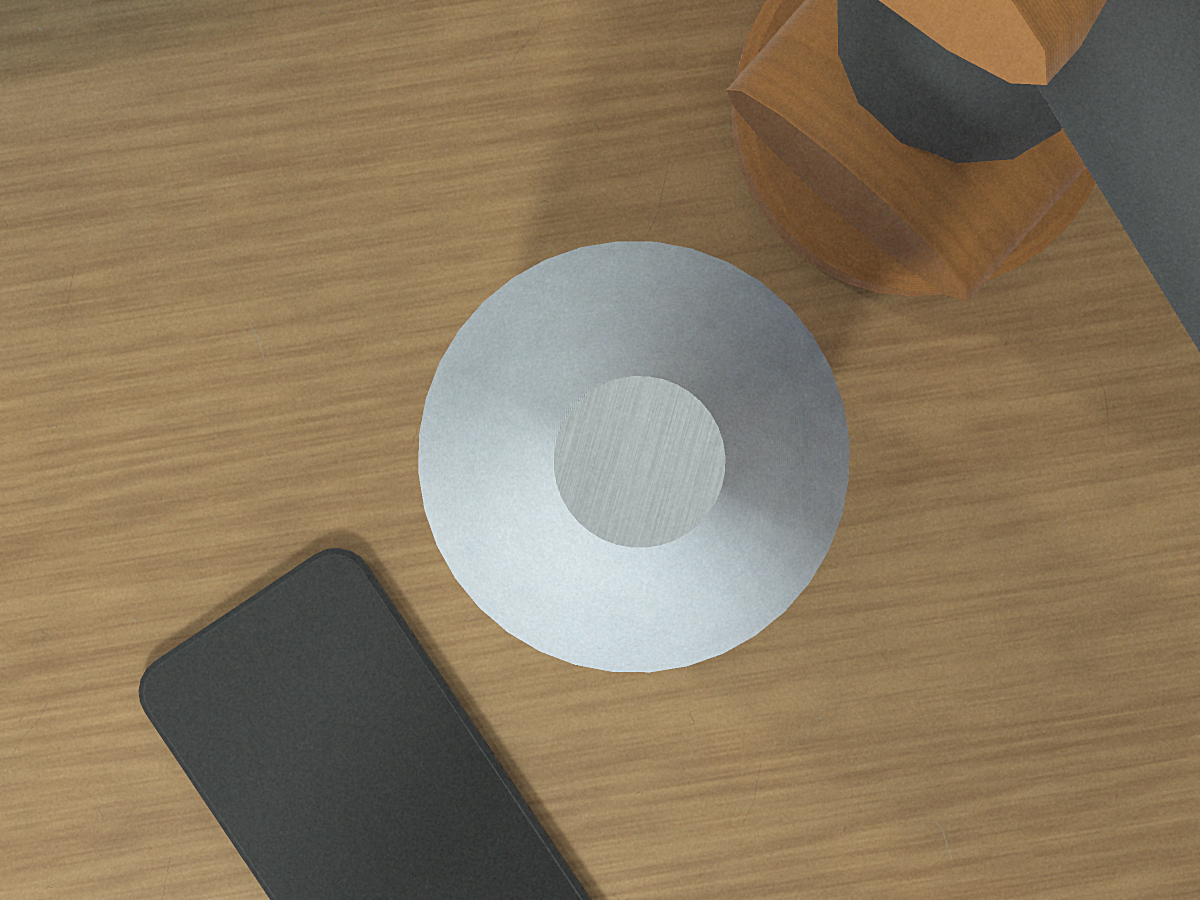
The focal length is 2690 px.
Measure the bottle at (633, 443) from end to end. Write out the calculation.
Real size ≈ 8.7 cm
Edges: (628, 671), (639, 242)
Size in pixels = sqrt((639 - 628)^2 + (671 - 242)^2) = 429 px
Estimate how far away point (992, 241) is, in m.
0.653
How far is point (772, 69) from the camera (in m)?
0.653
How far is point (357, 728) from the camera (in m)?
0.773
